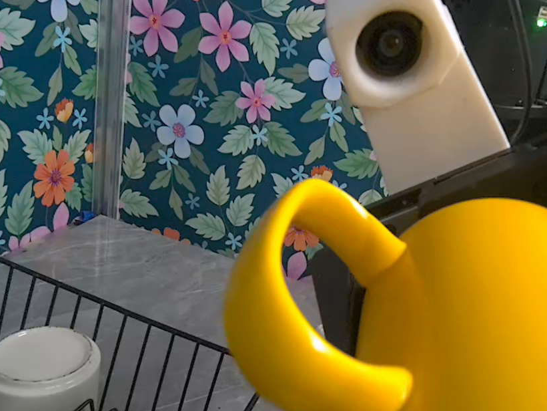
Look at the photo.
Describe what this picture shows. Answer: A yellow mug with a big handle is close to the camera, with a white device, a black wire rack holding a white item, a grey surface and dark floral wallpaper behind it.
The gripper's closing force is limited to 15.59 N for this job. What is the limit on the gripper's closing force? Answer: The closing force is limited to 15.59 N.
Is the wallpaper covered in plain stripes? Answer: No, it has a floral pattern.
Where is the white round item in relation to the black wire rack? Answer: The white round item is in the black wire rack.
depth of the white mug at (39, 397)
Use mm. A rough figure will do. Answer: 370 mm
